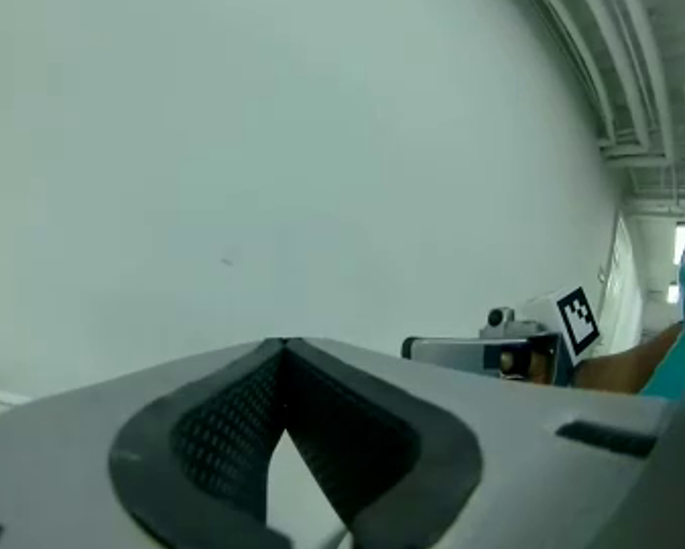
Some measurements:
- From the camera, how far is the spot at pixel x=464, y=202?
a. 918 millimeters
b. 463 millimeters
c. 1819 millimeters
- a.
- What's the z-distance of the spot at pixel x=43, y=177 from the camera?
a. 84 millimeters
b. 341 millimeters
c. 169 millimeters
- b.
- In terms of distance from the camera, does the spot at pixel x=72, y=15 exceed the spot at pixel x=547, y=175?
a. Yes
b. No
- b.
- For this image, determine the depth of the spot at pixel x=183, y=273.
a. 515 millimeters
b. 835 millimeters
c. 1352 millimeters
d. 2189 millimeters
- a.
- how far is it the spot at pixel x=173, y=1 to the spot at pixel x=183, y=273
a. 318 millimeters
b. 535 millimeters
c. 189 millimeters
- b.
